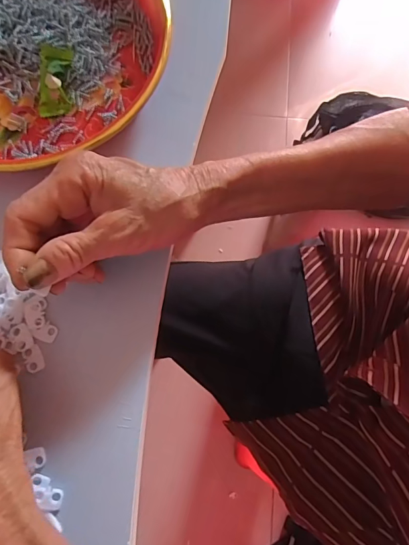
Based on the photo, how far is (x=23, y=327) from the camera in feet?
0.860

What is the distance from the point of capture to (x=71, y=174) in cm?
21.6

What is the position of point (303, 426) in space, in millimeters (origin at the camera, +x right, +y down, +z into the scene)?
(93, 146, 367)

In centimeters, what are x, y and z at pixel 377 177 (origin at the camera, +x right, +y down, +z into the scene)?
(12.3, -6.8, 27.8)

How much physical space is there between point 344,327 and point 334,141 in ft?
0.621

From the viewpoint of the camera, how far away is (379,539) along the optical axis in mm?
316

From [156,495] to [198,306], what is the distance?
64.1 cm

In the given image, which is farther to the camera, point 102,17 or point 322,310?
point 322,310

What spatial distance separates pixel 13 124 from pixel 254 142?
947mm

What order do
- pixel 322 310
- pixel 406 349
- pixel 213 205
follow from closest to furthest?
1. pixel 213 205
2. pixel 406 349
3. pixel 322 310

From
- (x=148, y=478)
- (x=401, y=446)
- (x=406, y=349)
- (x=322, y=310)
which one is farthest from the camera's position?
(x=148, y=478)

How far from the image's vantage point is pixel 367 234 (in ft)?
1.337

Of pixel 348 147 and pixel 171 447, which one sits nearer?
pixel 348 147

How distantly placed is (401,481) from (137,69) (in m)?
0.364

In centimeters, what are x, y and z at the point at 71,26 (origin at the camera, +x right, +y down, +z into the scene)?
(-10.4, -19.3, 30.5)

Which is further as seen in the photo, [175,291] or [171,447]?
[171,447]

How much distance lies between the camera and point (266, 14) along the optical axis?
4.087 feet

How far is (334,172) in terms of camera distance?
27.0 cm

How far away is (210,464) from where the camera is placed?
2.980 feet

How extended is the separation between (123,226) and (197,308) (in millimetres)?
209

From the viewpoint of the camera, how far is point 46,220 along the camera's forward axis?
0.717 ft

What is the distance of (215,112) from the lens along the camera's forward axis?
1117mm

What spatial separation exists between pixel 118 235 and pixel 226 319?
0.217 m
